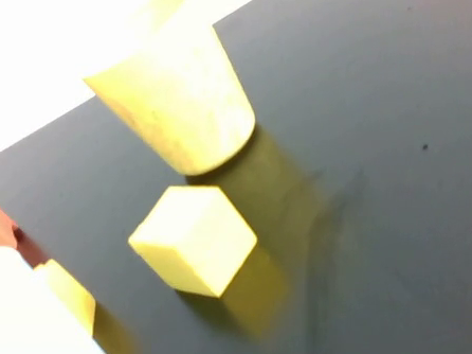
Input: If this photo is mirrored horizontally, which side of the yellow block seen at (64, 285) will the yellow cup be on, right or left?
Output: left
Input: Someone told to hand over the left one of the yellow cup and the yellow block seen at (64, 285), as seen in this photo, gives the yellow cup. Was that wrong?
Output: yes
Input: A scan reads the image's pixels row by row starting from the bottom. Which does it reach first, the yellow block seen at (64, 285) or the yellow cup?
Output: the yellow block
